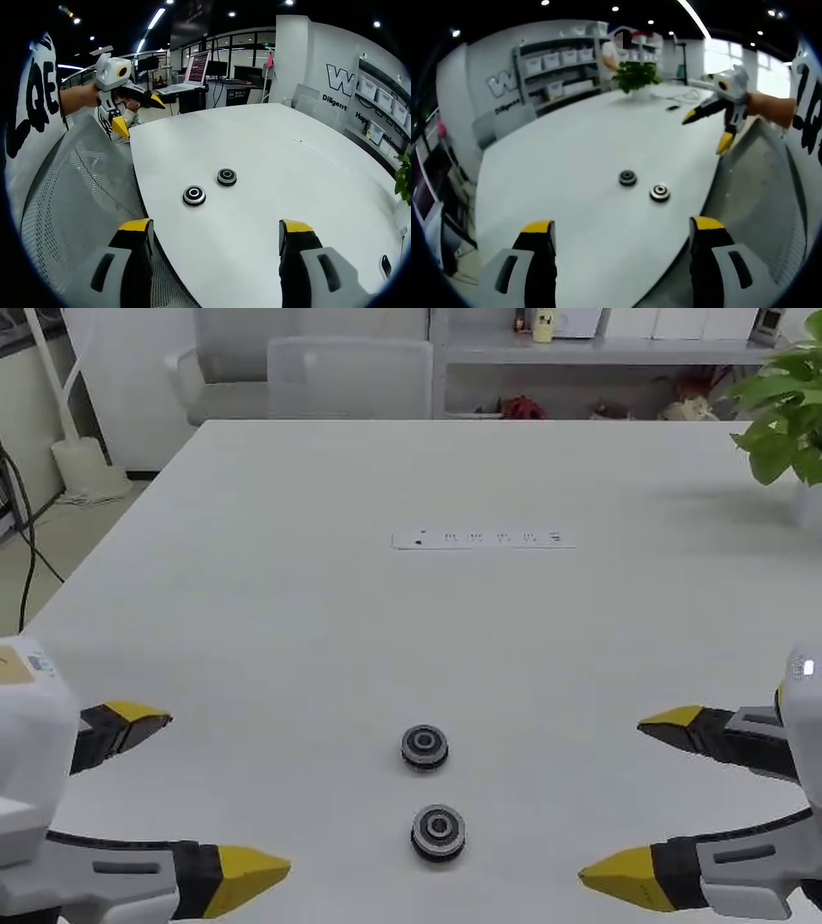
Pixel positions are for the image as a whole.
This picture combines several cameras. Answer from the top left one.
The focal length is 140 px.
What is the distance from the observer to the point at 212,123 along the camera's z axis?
22.19 inches

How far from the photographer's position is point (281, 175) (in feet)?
1.044

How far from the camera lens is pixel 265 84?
221.2 cm

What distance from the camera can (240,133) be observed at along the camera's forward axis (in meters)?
0.496

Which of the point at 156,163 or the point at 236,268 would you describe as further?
the point at 156,163

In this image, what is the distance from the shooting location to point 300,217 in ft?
0.707

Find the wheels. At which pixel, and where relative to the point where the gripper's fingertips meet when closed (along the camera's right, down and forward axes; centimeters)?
[193, 195], offset (-3.6, 0.9, 11.8)

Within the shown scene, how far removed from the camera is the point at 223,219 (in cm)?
22.6

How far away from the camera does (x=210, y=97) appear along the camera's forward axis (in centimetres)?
215.6

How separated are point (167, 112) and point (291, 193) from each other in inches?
121.18

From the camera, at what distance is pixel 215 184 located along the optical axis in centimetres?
29.4

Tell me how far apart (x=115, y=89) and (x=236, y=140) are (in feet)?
1.285

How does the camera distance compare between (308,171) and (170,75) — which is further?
(170,75)

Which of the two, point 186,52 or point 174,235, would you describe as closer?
point 174,235

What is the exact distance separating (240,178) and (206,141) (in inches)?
7.34

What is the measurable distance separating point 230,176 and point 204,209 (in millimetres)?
89

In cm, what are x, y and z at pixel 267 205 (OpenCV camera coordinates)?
(11.4, 9.7, 24.7)

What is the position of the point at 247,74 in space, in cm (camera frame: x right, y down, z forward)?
(86.5, -200.9, 275.1)
